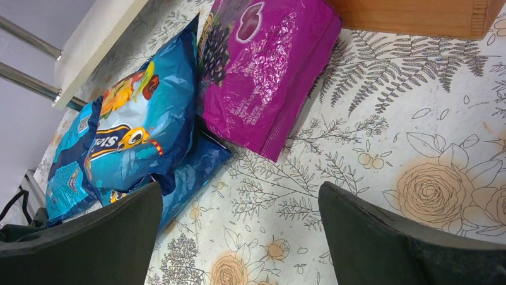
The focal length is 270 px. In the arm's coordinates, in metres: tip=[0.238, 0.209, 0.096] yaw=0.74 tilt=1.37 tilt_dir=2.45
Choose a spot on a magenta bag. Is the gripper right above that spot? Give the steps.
Magenta bag: at (269, 39)
Spot straight below the gripper: (308, 218)
Error right in the picture ~ 0.013 m, after correcting for the viewing angle (in raw pixels, the point is left of the landing spot)
Error up in the picture ~ 0.125 m
Picture right, in the arm's axes = (cos(yaw), sin(yaw)) = (cos(0.74), sin(0.74)) = (0.738, 0.674)
Picture up, in the arm's axes = (-sin(yaw), cos(yaw)) = (-0.674, 0.738)
Move = error right * picture right + error up * picture up = 0.013 * (0.738, 0.674) + 0.125 * (-0.674, 0.738) = (-0.075, 0.101) m
Target = tip + move = (0.238, 0.209) + (-0.075, 0.101) = (0.163, 0.310) m
Length of the move = sqrt((-0.075)**2 + 0.101**2) = 0.126 m
Lined up (within 0.02 m)? 0.126 >= 0.02, so no
